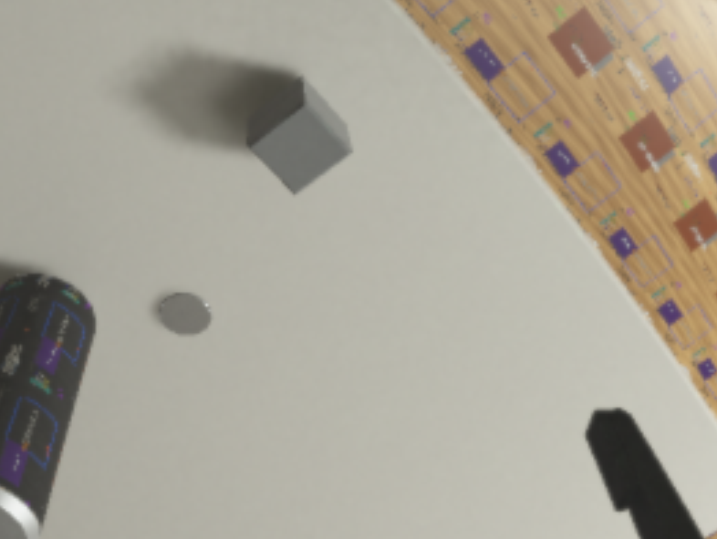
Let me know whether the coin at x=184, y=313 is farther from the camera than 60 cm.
No
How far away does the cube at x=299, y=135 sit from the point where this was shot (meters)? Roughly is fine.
Roughly 0.28 m
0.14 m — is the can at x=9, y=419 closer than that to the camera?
No
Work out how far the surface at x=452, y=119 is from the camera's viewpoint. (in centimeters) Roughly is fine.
Roughly 32 cm
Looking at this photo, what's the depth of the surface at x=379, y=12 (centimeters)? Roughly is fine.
Roughly 29 cm
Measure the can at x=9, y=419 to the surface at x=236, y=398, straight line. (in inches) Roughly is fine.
Roughly 6 in
